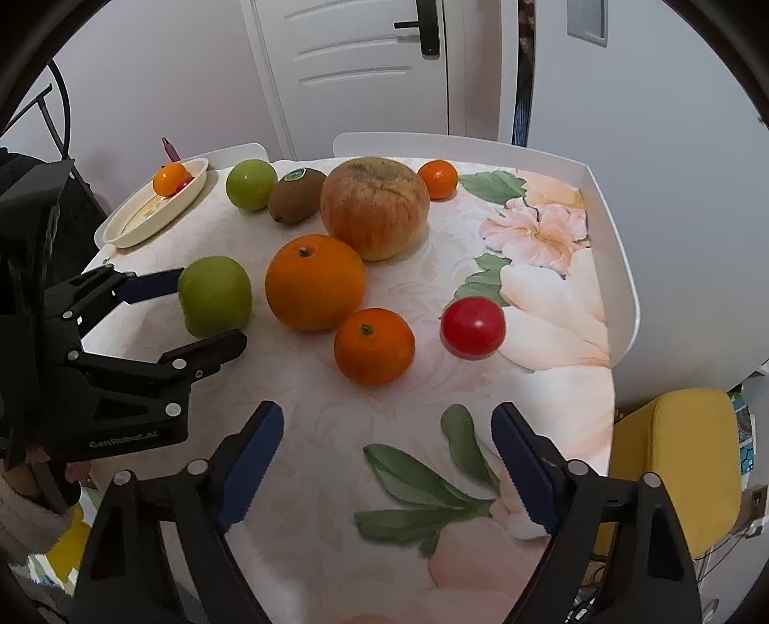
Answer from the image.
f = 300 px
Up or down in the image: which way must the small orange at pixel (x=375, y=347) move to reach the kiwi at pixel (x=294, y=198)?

up

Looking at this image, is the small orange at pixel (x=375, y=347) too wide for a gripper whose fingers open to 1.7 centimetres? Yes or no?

yes

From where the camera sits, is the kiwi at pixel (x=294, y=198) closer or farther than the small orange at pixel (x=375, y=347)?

farther

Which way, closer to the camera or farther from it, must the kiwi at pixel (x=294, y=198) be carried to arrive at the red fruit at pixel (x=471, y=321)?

closer

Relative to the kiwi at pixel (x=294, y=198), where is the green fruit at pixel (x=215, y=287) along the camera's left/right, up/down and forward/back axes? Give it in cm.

2.1 to the left, 8.2 down, 7.1 back

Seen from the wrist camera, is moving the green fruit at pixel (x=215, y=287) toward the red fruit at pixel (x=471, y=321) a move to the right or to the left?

right

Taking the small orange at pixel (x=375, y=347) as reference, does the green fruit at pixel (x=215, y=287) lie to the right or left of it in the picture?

left

